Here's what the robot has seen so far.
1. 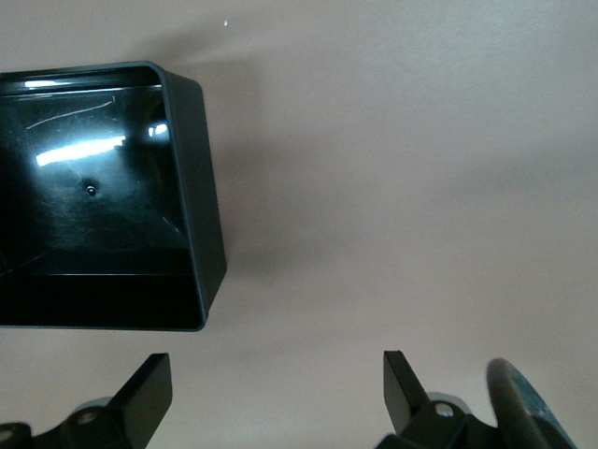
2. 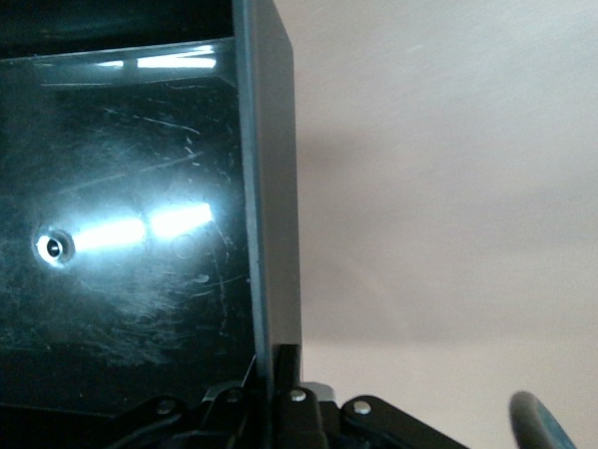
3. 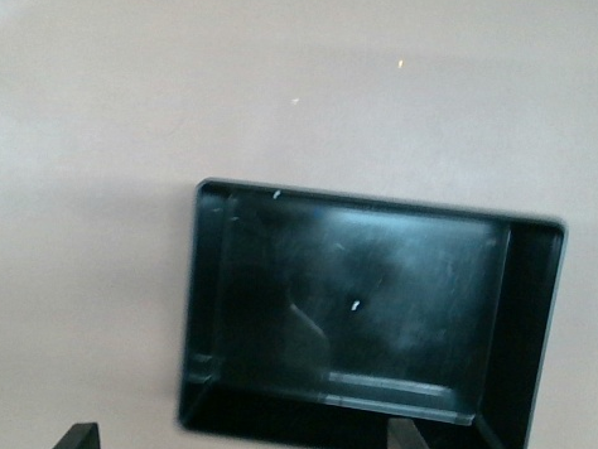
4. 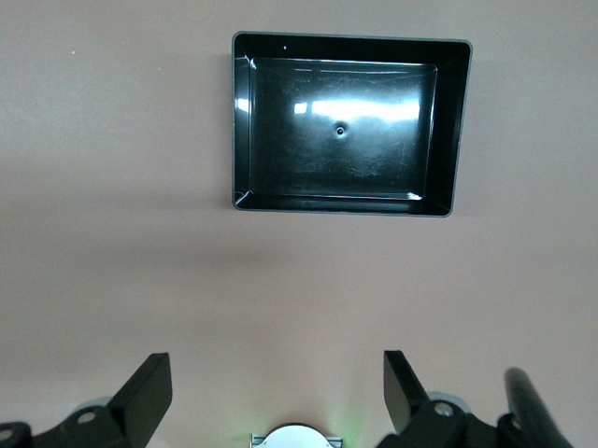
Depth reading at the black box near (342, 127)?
599 millimetres
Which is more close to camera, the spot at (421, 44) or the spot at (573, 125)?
the spot at (421, 44)
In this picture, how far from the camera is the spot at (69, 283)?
663 millimetres
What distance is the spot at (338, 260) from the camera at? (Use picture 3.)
532 millimetres
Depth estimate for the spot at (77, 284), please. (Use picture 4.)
664 millimetres
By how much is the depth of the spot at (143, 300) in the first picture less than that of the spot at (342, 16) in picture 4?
188 millimetres
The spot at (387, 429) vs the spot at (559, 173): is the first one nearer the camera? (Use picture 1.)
no
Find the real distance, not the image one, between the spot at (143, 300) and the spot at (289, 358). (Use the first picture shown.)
200 millimetres
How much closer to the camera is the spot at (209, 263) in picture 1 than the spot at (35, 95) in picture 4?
228 millimetres
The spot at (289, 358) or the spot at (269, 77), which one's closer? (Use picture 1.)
the spot at (269, 77)
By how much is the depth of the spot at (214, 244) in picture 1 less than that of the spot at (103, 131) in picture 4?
224 millimetres
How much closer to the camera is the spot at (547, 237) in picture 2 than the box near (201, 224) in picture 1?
72 millimetres
